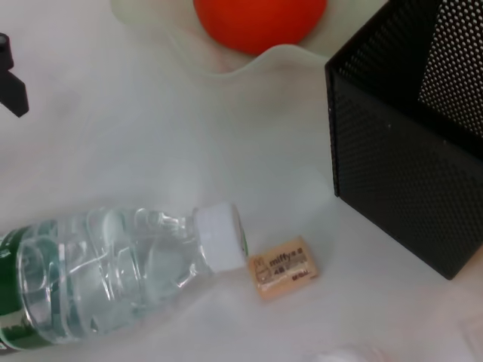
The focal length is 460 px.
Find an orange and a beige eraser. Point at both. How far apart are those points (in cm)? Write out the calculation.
Orange: at (250, 26), depth: about 27.2 cm
Beige eraser: at (285, 268), depth: about 22.9 cm
Offset in the image plane: about 13.6 cm
Depth offset = 27.2 - 22.9 = 4.3 cm
Straight-line distance = sqrt(offset in the image plane^2 + depth offset^2) = sqrt(13.6^2 + 4.3^2) = 14.3 cm
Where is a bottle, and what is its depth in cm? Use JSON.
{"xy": [84, 274], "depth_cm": 19.9}
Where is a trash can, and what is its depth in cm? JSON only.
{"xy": [404, 81], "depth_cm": 22.0}
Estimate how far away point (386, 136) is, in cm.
15.9
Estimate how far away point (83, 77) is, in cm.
32.7
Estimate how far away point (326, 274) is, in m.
0.23
